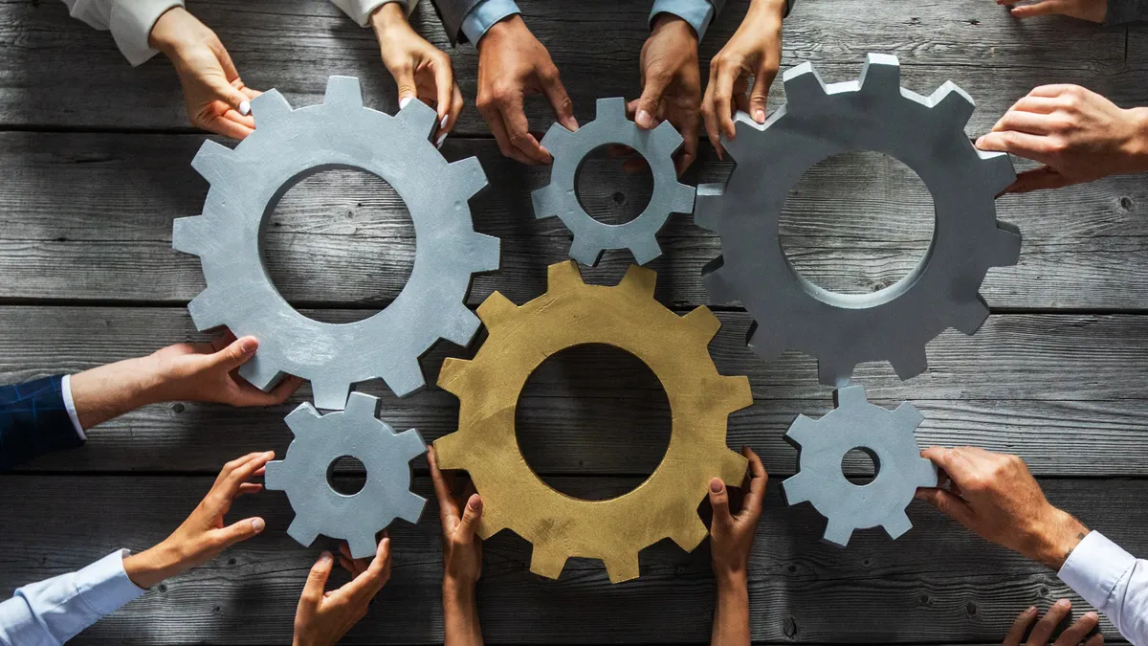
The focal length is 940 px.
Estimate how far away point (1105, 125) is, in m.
0.880
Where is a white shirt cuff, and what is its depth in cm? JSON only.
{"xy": [1095, 568], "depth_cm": 91.4}
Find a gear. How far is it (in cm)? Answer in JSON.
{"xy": [827, 137], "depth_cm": 84.6}
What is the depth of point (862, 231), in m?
1.006
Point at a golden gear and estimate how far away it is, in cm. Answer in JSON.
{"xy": [629, 335], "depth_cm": 90.3}
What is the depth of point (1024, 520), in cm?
91.0
